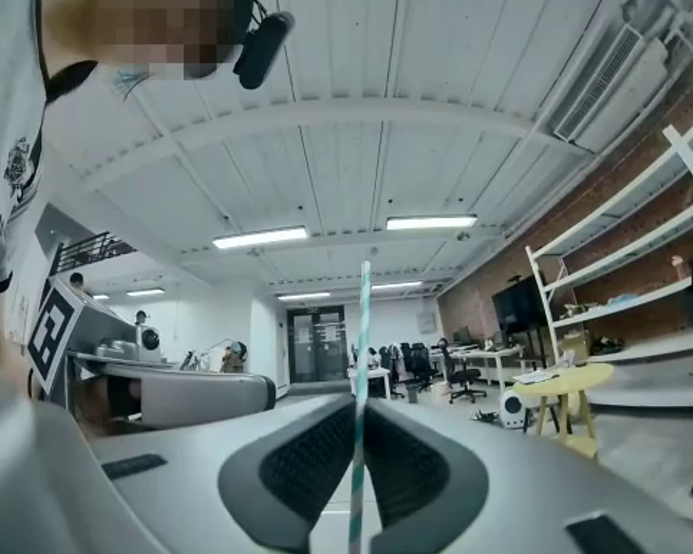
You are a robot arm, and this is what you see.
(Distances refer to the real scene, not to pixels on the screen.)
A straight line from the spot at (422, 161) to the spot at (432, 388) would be 3.6 m long.
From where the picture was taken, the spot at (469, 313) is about 4.2 m away.
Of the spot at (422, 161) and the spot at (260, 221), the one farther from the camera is the spot at (260, 221).
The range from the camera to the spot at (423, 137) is 1.7 m.
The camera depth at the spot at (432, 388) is 3.4 m.
